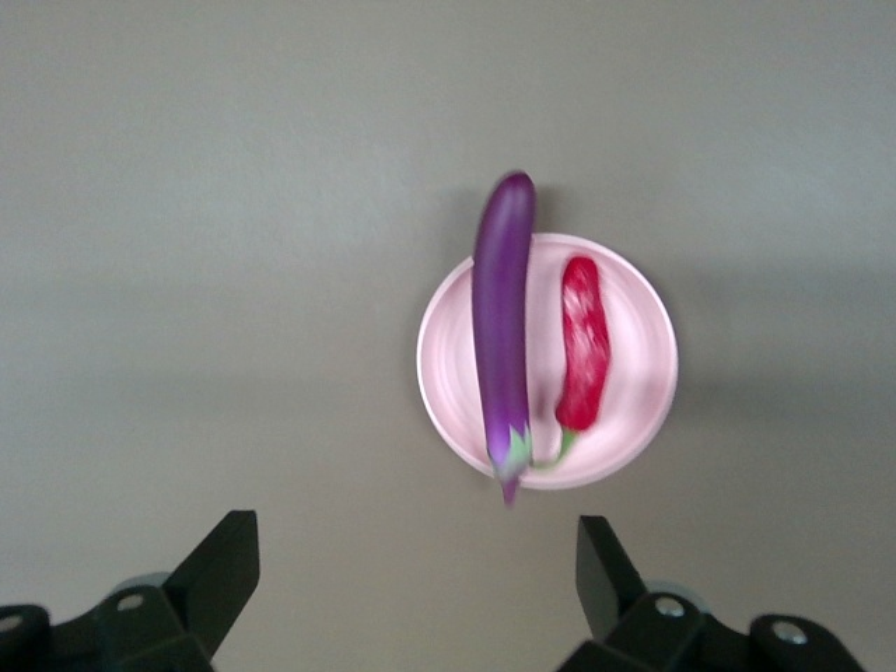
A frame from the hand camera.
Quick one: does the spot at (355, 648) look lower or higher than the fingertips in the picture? lower
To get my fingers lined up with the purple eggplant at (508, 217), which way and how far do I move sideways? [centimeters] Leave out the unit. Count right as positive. +4.8
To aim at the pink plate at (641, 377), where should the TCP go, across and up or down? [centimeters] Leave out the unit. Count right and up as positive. (+16.0, +1.1)
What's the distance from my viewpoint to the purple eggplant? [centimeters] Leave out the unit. 36.1
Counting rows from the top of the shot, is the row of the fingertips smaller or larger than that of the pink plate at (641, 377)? larger
